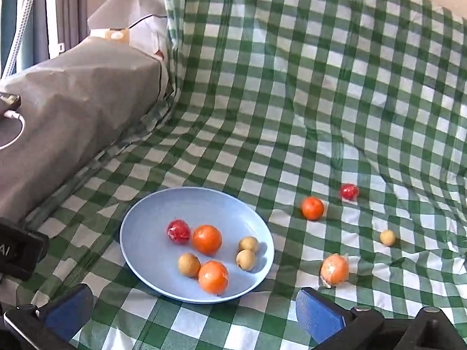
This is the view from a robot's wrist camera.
Could you tell me whether the light blue plate at (150, 254) would fit into a gap 10 centimetres wide?
[A] No
[B] Yes
Answer:
[A] No
Compare the depth of the light blue plate at (150, 254) and the green checked cloth at (313, 76); which is closer to the camera?
[A] the green checked cloth
[B] the light blue plate
Answer:
[B] the light blue plate
What's the depth of the red fruit at (178, 231) in this frame?
[A] 76.0 centimetres
[B] 40.0 centimetres
[C] 21.1 centimetres
Answer:
[B] 40.0 centimetres
